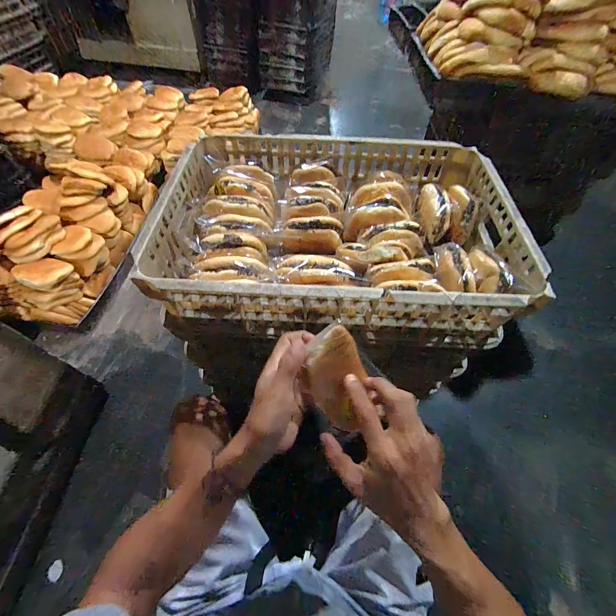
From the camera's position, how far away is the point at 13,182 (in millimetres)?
1425

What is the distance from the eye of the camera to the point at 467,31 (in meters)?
0.634

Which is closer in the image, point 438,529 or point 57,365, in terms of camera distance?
point 438,529

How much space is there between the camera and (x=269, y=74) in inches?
84.25

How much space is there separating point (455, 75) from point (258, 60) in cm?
211.1

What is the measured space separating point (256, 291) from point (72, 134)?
1.870 meters

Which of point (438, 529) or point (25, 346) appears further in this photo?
point (25, 346)

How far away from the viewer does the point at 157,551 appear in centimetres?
29.1

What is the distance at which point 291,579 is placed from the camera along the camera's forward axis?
1.356ft

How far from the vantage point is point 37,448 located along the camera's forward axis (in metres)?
0.755

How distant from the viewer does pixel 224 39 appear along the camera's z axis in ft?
6.968

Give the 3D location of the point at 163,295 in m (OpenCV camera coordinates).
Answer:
(-0.210, -0.018, 0.419)

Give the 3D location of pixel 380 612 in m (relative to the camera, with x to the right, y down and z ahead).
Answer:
(0.101, 0.420, 0.400)

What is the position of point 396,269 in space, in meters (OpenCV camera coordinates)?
(0.146, -0.063, 0.477)

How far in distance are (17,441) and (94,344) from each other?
0.410 metres

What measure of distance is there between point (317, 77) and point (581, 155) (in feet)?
6.089

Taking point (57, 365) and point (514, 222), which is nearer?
point (514, 222)

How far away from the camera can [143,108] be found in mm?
1690

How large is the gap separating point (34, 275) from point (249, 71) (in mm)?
2132

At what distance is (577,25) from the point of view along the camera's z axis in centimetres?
59.0

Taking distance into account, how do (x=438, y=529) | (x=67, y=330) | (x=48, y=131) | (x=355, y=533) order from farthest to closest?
(x=48, y=131), (x=67, y=330), (x=355, y=533), (x=438, y=529)

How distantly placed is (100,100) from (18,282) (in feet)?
4.481

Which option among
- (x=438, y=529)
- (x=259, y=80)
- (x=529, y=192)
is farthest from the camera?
(x=259, y=80)
